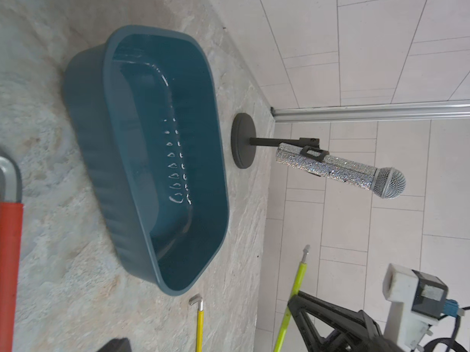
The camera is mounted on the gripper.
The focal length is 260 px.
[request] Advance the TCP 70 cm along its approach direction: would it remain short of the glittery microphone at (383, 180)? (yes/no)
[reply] no
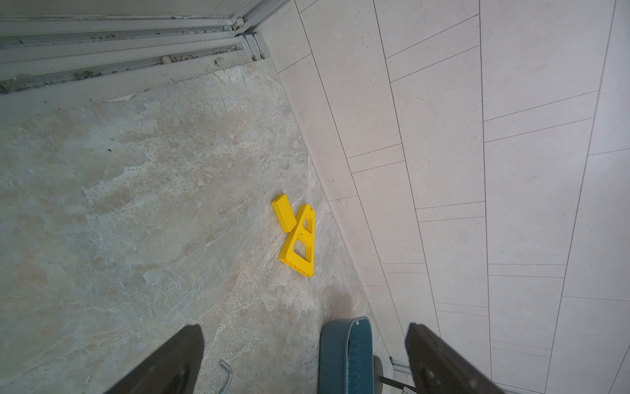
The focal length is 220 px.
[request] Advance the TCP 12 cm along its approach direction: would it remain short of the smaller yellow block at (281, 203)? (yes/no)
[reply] yes
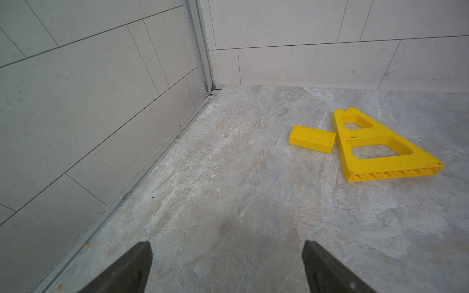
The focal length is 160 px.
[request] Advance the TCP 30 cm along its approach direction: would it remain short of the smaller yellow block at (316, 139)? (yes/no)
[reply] no
